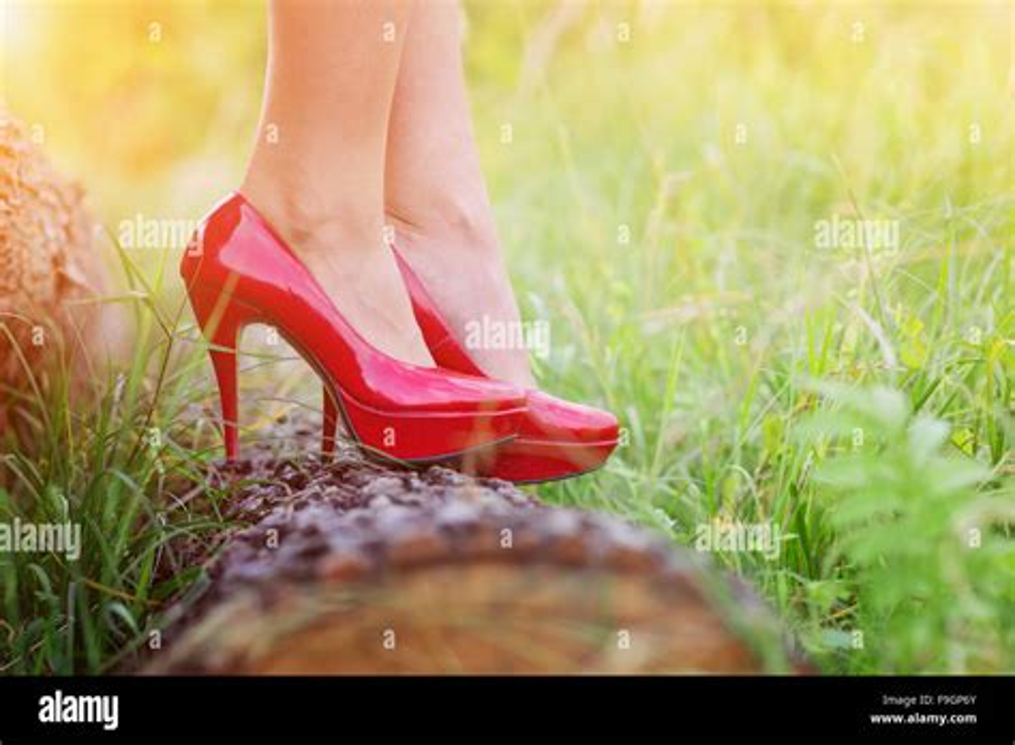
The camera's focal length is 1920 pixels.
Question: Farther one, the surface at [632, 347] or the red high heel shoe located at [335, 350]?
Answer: The surface at [632, 347].

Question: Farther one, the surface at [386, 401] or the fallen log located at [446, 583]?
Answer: The surface at [386, 401].

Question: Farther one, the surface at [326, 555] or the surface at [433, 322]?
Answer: The surface at [433, 322].

